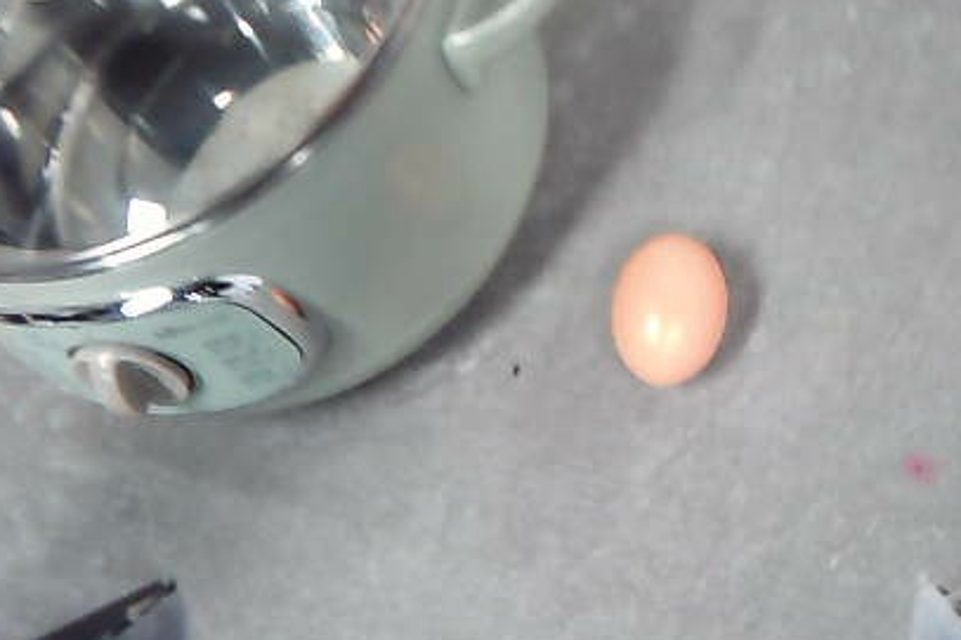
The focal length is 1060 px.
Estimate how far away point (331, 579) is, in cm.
40.8
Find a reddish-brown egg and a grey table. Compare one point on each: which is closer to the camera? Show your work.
Reddish-brown egg: pixel (667, 308), depth ≈ 37.6 cm
Grey table: pixel (863, 123), depth ≈ 41.8 cm
Compare the depths: 37.6 < 41.8
Closer to the camera: reddish-brown egg
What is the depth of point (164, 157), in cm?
46.1
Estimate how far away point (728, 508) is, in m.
0.378
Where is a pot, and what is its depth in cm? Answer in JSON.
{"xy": [272, 218], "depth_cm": 32.1}
